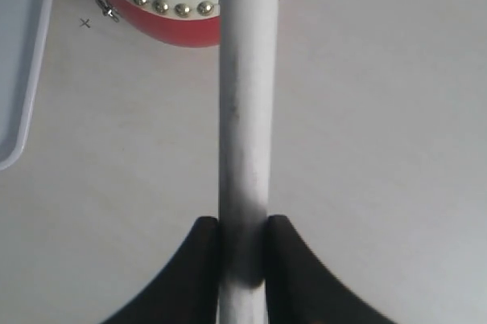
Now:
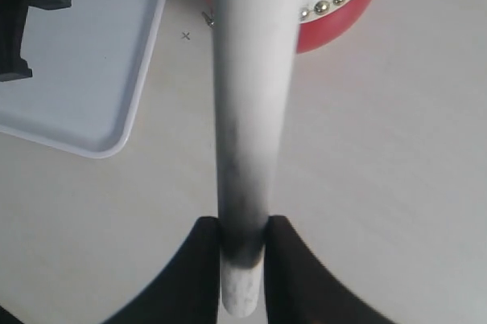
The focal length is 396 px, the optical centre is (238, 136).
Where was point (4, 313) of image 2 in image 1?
out of view
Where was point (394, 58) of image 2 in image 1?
[317, 45]
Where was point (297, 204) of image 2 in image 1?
hidden
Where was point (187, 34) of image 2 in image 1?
[86, 21]
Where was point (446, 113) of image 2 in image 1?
[371, 103]
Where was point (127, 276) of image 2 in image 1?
[40, 297]
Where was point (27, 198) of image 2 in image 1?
out of view
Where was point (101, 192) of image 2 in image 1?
[0, 208]
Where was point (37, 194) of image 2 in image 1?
out of view
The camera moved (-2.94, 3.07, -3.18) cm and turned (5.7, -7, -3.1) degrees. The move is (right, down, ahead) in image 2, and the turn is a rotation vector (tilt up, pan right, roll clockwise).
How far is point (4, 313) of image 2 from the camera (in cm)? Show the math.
Match in image 1: out of view, so can't triangulate
Estimated depth ~ 38.4 cm
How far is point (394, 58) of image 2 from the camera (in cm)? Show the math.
Match in image 1: (317, 45)
Lens distortion: small
With the camera's turn undone = (317, 45) rotated by (-5.7, 7, 3.1) degrees = (371, 89)
Parallax in y = 89 - 58 = 31 px
Pixels from centre = 89 - 136 = -47 px
Depth = (focal length * move down - pixels from centre * move ahead) / parallax = (396 * 3.07 - (-47) * (-3.18)) / 31 = (1215.72 - 149.46) / 31 = 1066.26 / 31 = 34.4 cm
